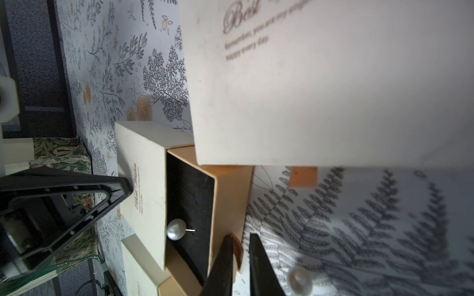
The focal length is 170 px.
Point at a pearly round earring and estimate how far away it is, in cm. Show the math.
Position in the image: (176, 229)
Opposite edges: (173, 219), (182, 236)
Apparent size = √((182 − 173)² + (236 − 219)²) = 19 px
Actual size ≈ 1.4 cm
Distance from the camera = focal length × actual size ÷ apparent size = 170 × 1.4 ÷ 19 = 12.5 cm
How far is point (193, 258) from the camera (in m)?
0.13
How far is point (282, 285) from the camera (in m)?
0.10
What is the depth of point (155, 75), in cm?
16.4
